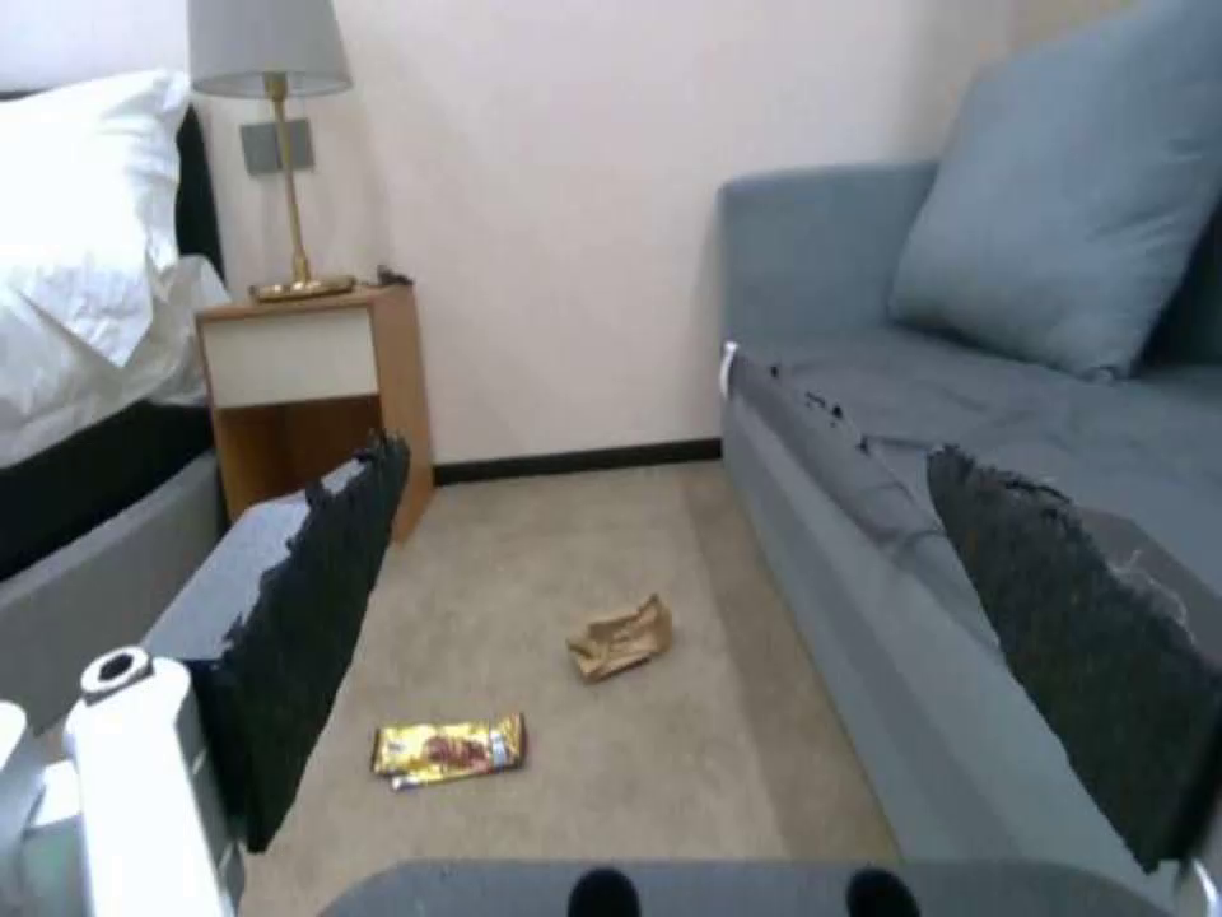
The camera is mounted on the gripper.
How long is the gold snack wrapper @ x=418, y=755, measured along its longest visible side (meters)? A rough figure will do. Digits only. 0.21
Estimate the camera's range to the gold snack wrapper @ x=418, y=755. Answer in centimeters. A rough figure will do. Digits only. 85
